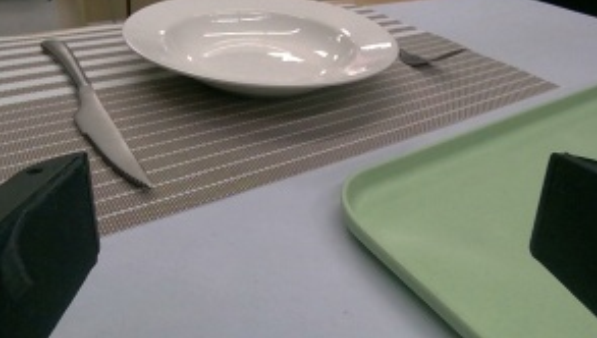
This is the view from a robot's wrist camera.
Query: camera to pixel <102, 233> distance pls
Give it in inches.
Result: 7.8 inches from the camera.
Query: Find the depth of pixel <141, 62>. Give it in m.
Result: Roughly 0.360 metres from the viewpoint.
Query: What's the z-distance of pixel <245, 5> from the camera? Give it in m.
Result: Somewhere near 0.416 metres.
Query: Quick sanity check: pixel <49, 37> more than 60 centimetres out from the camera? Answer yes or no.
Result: No.
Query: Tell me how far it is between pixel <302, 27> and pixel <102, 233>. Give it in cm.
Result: Around 28.1 centimetres.
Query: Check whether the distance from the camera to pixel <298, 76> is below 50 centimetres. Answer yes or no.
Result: Yes.
